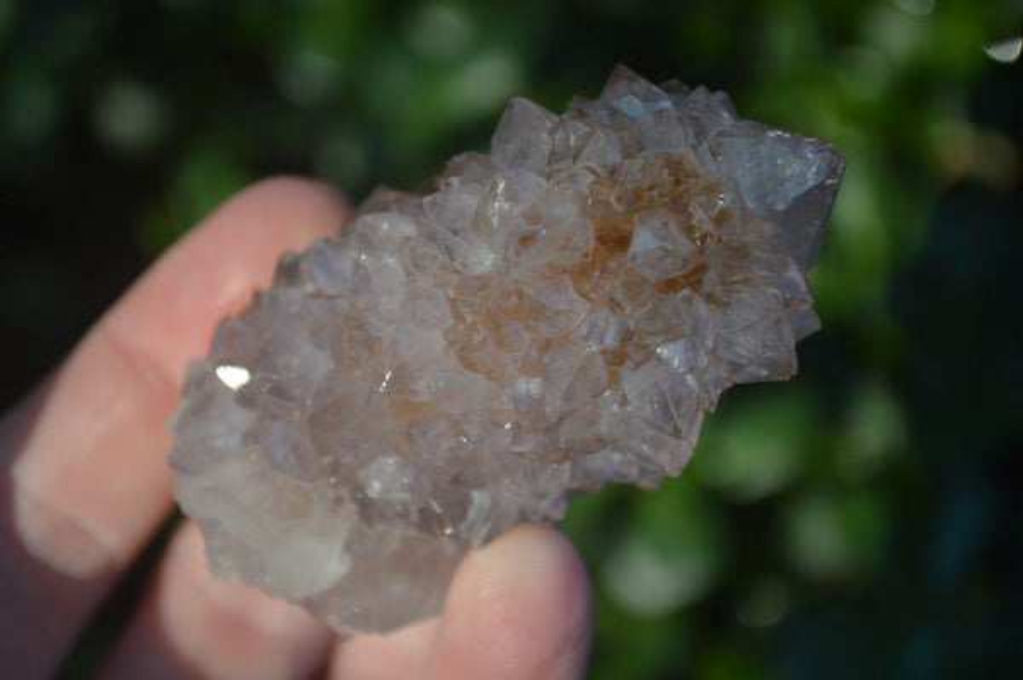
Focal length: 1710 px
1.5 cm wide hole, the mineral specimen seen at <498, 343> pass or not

No.

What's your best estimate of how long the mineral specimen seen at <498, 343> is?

That's around 7.8 cm.

